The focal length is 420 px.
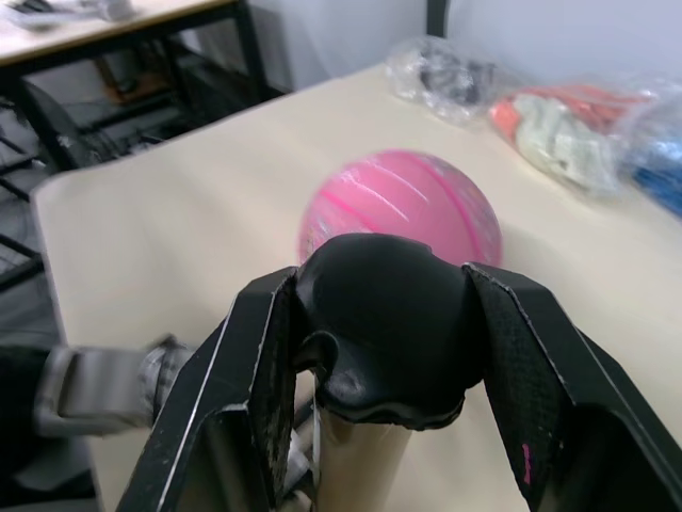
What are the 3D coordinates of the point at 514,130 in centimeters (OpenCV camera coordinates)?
(25.6, -18.3, 61.7)

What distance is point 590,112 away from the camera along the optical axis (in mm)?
582

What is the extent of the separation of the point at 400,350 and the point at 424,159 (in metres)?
0.29

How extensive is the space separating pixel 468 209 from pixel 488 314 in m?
0.26

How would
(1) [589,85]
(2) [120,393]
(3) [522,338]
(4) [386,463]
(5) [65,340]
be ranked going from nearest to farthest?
(3) [522,338] < (4) [386,463] < (2) [120,393] < (5) [65,340] < (1) [589,85]

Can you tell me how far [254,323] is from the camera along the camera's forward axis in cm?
6.9

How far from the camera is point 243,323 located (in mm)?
69

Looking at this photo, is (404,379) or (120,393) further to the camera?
(120,393)

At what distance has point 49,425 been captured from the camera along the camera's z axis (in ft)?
0.92

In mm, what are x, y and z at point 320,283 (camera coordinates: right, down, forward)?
(-4, 6, 83)

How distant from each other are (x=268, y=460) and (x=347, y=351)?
2.2cm

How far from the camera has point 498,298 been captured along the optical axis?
3.07 inches

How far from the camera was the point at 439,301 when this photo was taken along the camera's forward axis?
3.24 inches

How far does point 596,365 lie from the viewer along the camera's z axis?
2.37 inches

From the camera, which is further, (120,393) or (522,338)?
(120,393)

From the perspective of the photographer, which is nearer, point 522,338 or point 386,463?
point 522,338

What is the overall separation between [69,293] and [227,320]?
559 millimetres

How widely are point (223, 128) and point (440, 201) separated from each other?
60.4 centimetres

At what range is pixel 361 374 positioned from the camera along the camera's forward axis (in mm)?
72

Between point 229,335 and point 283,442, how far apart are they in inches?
0.87

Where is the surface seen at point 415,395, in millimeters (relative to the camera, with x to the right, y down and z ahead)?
(13, 24, 71)

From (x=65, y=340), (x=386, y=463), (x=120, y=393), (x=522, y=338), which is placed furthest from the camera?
(x=65, y=340)

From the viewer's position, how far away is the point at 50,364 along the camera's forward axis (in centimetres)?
29.1
